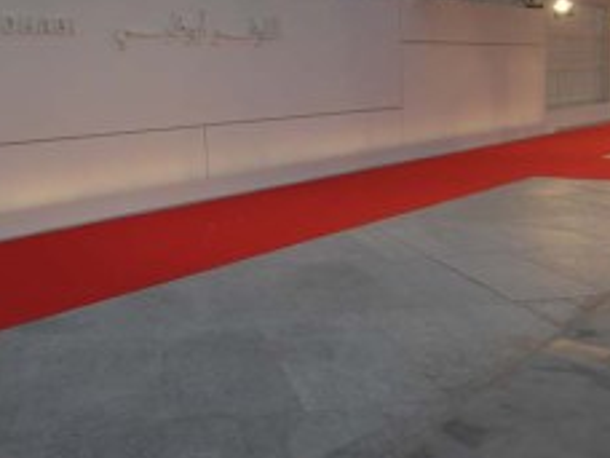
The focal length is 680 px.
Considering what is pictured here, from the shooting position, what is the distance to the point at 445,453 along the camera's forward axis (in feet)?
10.1

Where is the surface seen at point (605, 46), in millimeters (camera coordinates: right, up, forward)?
(8770, 5657, 22624)

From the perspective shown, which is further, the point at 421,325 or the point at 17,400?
the point at 421,325

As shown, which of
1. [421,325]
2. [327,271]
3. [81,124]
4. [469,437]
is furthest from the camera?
[81,124]

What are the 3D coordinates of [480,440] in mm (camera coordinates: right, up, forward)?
(693, -885, 3212)

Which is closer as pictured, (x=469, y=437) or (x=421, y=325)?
(x=469, y=437)

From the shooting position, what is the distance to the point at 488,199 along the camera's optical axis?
9.22 metres

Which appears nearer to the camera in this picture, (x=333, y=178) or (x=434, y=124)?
(x=333, y=178)

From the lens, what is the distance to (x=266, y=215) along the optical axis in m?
8.30

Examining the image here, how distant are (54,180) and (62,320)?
3.35 m

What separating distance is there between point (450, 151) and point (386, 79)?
101 inches

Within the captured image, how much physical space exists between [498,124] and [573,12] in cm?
672

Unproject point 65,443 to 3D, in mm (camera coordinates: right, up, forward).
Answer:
(-1115, -975, 3043)

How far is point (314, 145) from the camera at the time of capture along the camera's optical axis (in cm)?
1126

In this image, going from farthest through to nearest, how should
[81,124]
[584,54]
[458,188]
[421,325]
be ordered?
[584,54] > [458,188] > [81,124] > [421,325]

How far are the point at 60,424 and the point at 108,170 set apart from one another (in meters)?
5.31

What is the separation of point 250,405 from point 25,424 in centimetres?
111

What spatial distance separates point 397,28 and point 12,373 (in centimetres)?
1062

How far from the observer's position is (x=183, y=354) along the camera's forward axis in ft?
13.4

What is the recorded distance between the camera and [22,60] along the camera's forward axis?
6988mm

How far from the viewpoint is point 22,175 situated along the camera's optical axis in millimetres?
7183

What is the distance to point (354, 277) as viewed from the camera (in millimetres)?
5730

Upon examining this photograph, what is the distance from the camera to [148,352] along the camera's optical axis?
4.09 m
